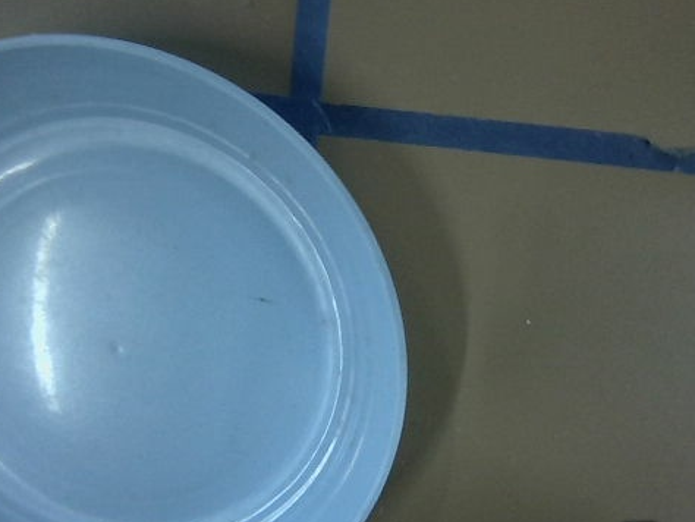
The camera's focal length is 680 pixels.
how far pixel (135, 189) from pixel (672, 159)
I need it in centimeters.
Answer: 16.7
Estimate the distance from the camera to pixel (672, 159). I need it in centimeters.
Answer: 20.8
Are the camera and pixel (368, 475) separated by more than 10cm?
Answer: Yes
